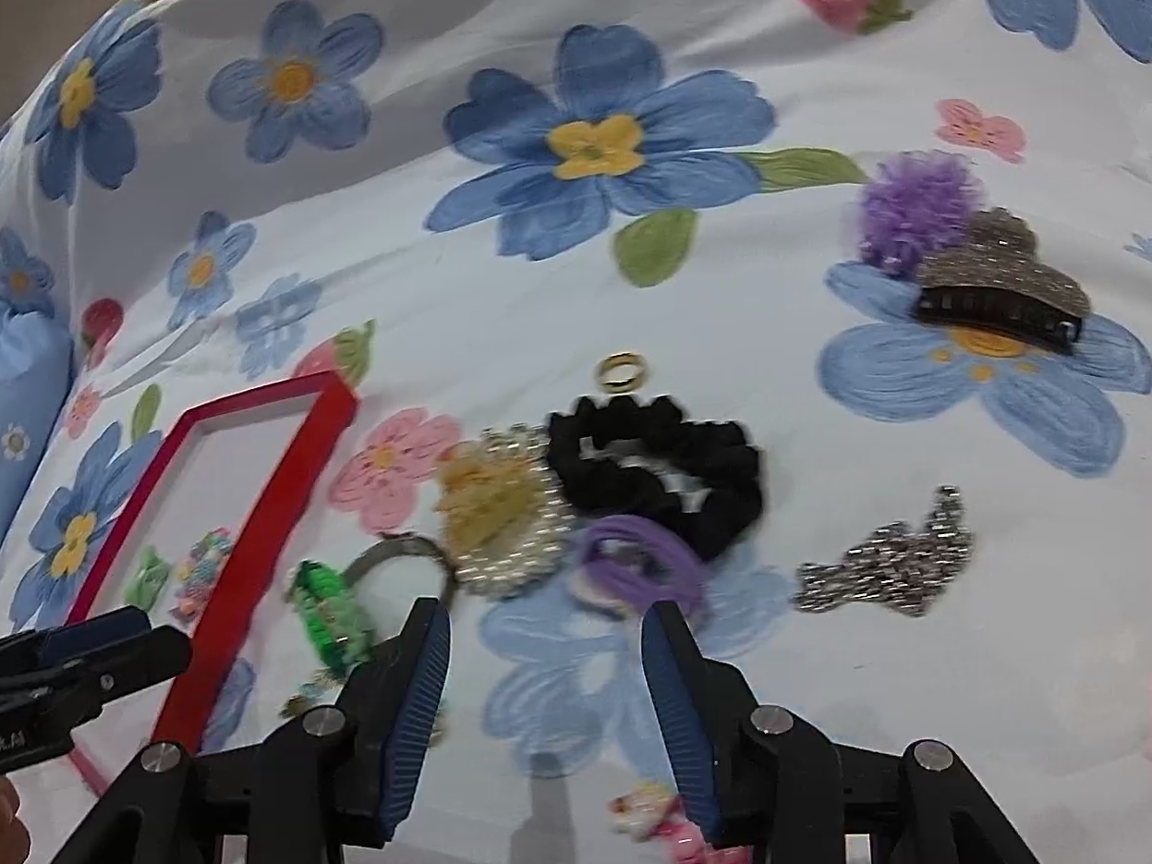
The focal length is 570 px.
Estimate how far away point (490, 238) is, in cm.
38.2
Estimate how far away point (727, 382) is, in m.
0.237
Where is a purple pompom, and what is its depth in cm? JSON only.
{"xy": [924, 197], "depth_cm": 21.8}
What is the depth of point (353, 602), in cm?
21.0
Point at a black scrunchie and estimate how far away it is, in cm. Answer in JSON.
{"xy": [713, 452], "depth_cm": 19.7}
